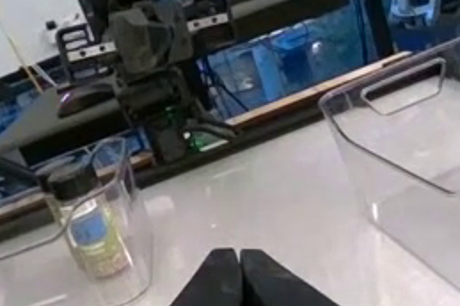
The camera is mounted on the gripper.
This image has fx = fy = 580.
- Is the spice jar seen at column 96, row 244 too wide to fit between the fingers when they open to 0.1 m? Yes or no?
= No
- In this photo, which way must the spice jar travel vertically to reach the black lid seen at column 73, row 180: up or down?
= up
- Which lateral direction should the spice jar be displaced in so that it is horizontally centred in the frame, the camera remaining stationary?
= right
